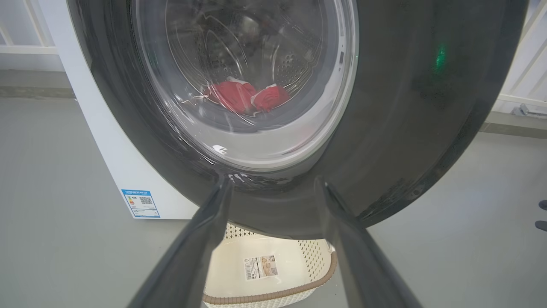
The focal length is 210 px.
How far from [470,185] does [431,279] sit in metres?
0.54

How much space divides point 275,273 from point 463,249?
0.56 m

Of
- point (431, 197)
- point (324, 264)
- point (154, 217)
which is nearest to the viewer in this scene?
point (324, 264)

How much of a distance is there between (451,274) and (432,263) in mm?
49

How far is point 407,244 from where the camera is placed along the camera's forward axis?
1.919 ft

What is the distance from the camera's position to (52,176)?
65.8 cm

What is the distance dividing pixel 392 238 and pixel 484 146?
3.113 feet

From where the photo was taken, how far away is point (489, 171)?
2.914 ft

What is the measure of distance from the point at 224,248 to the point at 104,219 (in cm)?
35.8

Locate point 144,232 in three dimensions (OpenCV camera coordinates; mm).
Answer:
(-349, 223, 552)

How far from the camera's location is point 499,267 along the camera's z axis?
54.1 cm

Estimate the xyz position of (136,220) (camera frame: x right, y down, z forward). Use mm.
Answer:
(-388, 199, 579)

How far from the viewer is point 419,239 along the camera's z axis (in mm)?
602

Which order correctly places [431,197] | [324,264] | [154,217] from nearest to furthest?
[324,264] → [154,217] → [431,197]

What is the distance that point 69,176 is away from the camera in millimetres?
668

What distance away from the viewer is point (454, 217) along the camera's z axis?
26.66 inches

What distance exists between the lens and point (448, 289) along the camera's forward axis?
19.34 inches

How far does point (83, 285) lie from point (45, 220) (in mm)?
260

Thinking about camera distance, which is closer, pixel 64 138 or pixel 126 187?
pixel 126 187

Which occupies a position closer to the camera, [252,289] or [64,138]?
[252,289]

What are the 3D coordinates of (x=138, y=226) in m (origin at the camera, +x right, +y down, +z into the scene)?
(-0.373, 0.212, 0.562)

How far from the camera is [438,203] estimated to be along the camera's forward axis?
2.364 feet

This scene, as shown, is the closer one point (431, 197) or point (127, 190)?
point (127, 190)
